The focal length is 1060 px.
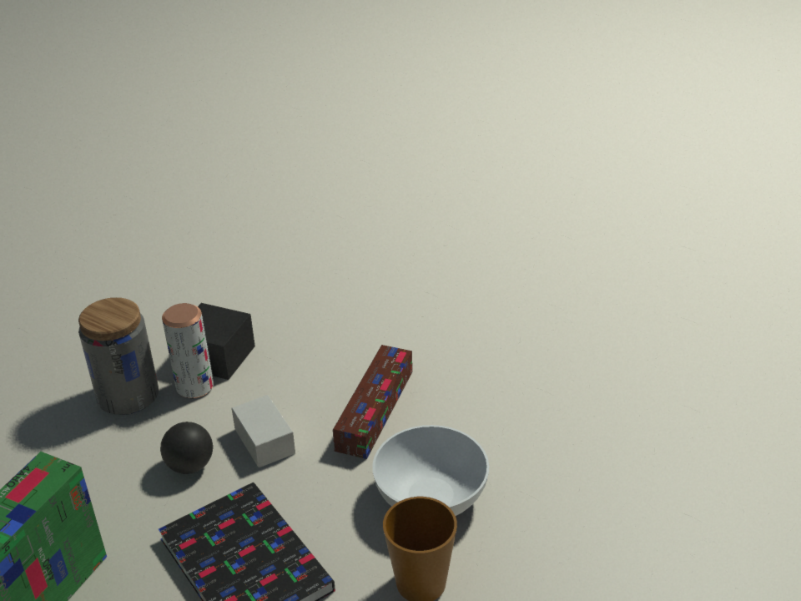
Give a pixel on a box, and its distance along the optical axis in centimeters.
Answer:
(264, 431), 137.8 centimeters

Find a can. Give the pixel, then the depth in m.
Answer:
(188, 350), 1.437 m

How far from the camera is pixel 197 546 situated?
1.254 meters

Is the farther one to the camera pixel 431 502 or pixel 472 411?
pixel 472 411

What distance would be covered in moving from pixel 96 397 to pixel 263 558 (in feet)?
1.267

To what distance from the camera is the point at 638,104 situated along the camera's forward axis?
2.191 meters

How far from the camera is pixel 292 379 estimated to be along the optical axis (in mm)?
1521

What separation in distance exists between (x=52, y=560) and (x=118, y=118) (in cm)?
124.1

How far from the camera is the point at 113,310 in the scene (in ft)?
4.656

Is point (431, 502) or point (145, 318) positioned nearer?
point (431, 502)

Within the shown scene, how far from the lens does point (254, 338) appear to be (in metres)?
1.573

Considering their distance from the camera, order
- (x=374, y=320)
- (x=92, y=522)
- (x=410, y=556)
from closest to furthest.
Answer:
1. (x=410, y=556)
2. (x=92, y=522)
3. (x=374, y=320)

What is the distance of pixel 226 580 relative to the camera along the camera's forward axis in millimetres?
1212

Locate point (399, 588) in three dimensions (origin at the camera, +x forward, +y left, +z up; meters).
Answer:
(1.206, 0.001, -0.328)

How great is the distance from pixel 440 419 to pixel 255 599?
378 mm

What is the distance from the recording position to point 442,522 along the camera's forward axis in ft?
3.931

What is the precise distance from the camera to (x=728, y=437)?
1.403 metres

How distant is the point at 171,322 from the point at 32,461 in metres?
0.295

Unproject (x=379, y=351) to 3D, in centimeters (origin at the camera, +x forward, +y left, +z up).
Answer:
(150.1, 3.0, -7.3)
